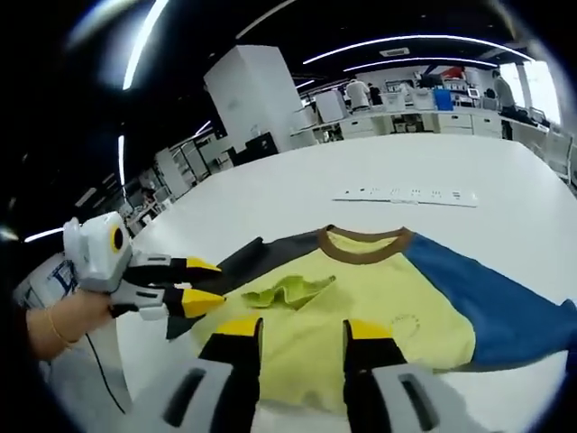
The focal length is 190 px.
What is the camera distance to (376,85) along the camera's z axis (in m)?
4.27

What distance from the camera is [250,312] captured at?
221mm

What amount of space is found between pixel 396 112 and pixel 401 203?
76.18 inches

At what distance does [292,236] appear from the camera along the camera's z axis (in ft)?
1.08

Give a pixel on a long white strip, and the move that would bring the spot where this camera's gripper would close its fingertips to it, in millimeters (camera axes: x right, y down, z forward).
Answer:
(406, 195), offset (193, -125, 190)

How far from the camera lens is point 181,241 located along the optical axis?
547mm

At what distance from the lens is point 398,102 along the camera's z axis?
1.48 m

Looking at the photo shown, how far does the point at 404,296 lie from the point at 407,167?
376mm

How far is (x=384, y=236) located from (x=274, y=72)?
10.719 feet

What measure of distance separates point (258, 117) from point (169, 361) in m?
2.87

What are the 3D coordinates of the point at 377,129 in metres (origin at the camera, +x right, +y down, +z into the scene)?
(0.921, -1.201, 1.865)

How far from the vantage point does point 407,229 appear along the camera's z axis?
0.782 feet

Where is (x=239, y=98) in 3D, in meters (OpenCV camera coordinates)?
(-0.901, -2.008, 2.253)

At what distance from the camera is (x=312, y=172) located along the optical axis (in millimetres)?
596

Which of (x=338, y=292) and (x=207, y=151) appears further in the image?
(x=207, y=151)

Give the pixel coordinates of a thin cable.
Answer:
(102, 371)

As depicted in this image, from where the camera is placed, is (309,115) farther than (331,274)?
Yes

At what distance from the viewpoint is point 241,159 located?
274.4 cm

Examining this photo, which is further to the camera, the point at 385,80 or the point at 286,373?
the point at 385,80
